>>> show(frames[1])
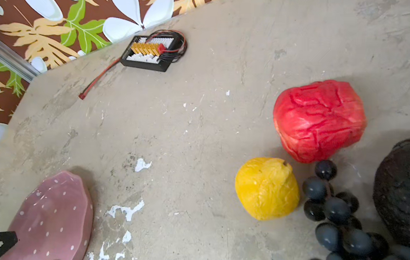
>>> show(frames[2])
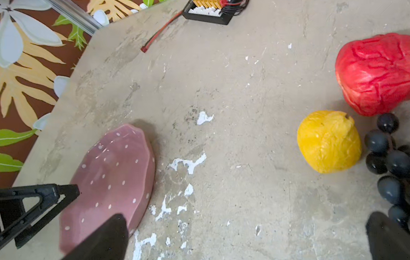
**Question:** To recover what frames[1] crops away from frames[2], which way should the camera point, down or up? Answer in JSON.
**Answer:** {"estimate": "down"}

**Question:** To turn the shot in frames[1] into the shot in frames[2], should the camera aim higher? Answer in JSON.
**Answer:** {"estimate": "no"}

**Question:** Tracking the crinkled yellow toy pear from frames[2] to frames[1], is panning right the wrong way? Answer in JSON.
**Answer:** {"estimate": "yes"}

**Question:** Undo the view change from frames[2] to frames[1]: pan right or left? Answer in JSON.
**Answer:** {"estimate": "left"}

